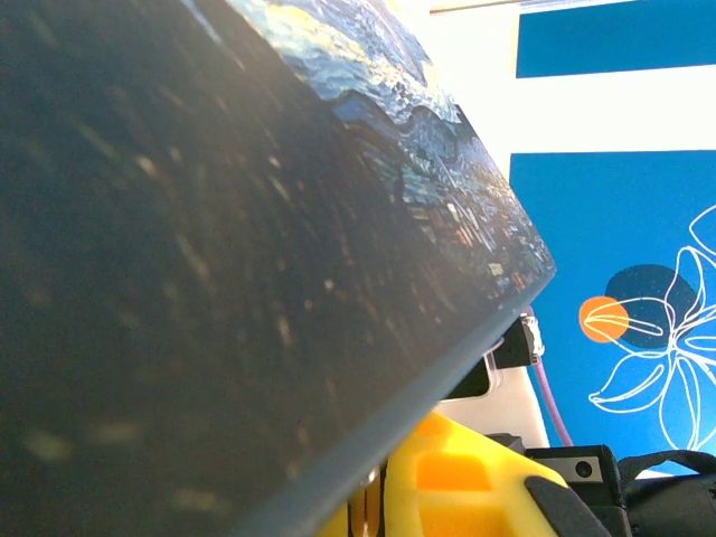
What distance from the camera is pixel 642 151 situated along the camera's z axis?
22.94 inches

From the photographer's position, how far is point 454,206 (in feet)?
0.321

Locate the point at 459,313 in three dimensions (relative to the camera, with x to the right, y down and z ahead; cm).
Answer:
(1.8, 0.8, 7.7)

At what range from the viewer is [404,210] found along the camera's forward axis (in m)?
0.079

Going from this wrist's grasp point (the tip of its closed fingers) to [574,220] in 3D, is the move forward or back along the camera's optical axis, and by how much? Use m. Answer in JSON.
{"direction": "forward", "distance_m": 0.512}

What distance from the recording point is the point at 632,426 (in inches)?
22.37

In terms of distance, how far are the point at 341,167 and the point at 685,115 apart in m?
0.684

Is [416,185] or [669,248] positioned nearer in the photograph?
[416,185]

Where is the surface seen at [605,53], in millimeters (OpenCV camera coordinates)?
(343, -298, 604)

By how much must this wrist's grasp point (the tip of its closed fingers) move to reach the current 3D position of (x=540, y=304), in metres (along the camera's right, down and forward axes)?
(0.253, 0.017, 0.520)

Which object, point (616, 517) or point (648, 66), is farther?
point (648, 66)

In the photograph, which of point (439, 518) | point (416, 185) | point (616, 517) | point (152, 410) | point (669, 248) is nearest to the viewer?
point (152, 410)

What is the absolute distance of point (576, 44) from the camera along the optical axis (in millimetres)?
617

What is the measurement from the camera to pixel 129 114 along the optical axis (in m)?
0.045

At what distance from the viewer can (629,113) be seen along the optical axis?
59.1cm

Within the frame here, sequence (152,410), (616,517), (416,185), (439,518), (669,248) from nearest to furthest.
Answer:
(152,410) < (439,518) < (416,185) < (616,517) < (669,248)

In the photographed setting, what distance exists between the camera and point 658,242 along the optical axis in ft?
1.873

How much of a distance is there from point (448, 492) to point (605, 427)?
2.078ft

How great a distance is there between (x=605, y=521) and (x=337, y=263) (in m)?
0.160

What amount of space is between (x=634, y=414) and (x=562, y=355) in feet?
0.370

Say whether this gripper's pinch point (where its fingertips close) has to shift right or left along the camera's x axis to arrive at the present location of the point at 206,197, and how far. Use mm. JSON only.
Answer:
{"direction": "left", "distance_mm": 18}

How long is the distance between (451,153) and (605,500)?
0.469ft

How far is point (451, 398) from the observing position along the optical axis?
20.1cm

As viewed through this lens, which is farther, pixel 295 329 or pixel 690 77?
pixel 690 77

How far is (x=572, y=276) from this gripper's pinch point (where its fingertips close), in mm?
587

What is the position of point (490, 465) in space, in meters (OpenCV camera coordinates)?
(0.020, 0.030, 0.066)

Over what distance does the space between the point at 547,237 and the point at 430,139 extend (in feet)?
1.865
